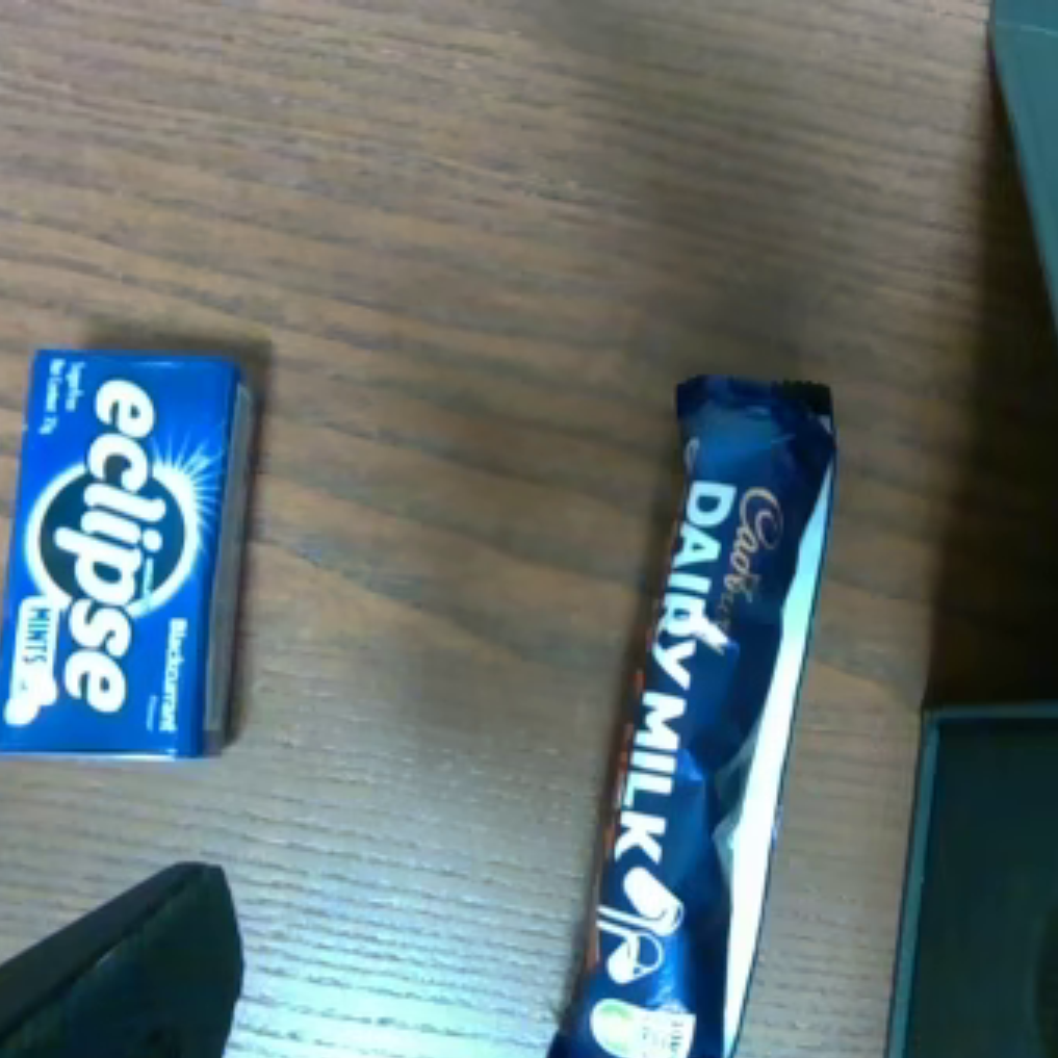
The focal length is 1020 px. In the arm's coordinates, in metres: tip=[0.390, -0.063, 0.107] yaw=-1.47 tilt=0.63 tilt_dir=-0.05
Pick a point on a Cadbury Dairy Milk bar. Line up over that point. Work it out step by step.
Cadbury Dairy Milk bar: pixel (716, 784)
Where the gripper would land: (560, 816)
Error right in the image ≈ 0.027 m
Error up in the image ≈ 0.008 m
Image right, in the arm's axes = (cos(yaw), sin(yaw)) = (cos(-1.47), sin(-1.47)) = (0.101, -0.995)
Image up, in the arm's axes = (-sin(yaw), cos(yaw)) = (0.995, 0.101)
Move = error right × image right + error up × image up = 0.027 × (0.101, -0.995) + 0.008 × (0.995, 0.101) = (0.011, -0.026) m
New position = tip + move = (0.390, -0.063) + (0.011, -0.026) = (0.401, -0.089) m
Distance to move = √(0.011² + (-0.026)²) = 0.028 m
Lined up before moving (within 0.02 m)? 0.028 ≥ 0.02, so no
